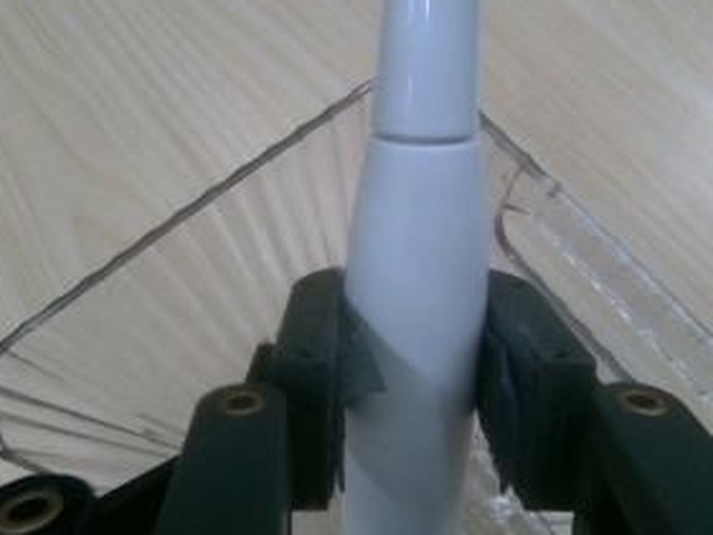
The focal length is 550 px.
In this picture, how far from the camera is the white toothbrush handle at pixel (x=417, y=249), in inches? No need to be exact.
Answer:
3
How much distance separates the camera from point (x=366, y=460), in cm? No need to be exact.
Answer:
9
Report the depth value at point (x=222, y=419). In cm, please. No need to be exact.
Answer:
7
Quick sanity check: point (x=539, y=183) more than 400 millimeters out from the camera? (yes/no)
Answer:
No.
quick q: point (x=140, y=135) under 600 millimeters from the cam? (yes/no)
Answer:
Yes.
